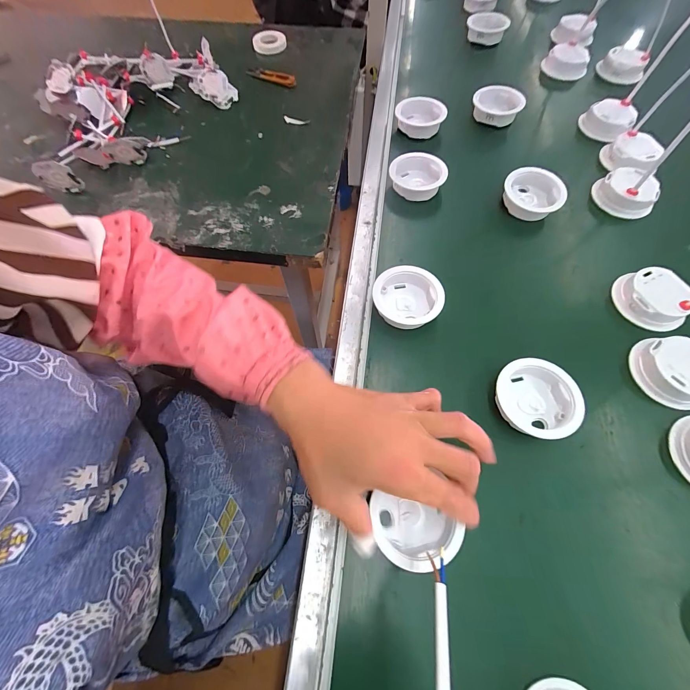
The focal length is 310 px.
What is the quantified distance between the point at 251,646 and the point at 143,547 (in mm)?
272

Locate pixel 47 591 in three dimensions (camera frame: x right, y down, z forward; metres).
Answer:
(-0.153, 0.127, 0.159)

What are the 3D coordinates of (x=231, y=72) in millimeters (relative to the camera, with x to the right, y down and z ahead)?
(-206, -497, 563)

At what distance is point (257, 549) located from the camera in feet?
1.074

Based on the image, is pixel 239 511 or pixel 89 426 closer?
pixel 89 426

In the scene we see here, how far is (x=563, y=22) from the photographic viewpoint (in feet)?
1.810

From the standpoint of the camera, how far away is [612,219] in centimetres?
40.8

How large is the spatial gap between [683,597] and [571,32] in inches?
32.94

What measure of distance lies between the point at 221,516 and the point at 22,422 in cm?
20.8

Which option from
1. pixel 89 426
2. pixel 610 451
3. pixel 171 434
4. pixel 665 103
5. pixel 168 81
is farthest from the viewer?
pixel 168 81

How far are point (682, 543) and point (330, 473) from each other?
0.299 metres

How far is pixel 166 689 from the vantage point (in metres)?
0.705

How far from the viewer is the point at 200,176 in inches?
18.43

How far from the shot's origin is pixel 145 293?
24.4cm

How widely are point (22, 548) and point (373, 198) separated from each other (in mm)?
432

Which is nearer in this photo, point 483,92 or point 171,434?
point 171,434

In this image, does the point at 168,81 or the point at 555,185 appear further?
the point at 168,81

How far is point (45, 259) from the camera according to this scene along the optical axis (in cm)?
19.9

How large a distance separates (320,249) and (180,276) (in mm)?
194

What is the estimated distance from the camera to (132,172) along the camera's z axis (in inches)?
18.33

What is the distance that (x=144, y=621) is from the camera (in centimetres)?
24.4

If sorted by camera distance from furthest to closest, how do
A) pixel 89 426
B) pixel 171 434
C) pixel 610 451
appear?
pixel 171 434 → pixel 610 451 → pixel 89 426

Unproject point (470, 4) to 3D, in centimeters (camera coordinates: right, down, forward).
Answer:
(25.2, -68.2, 62.0)
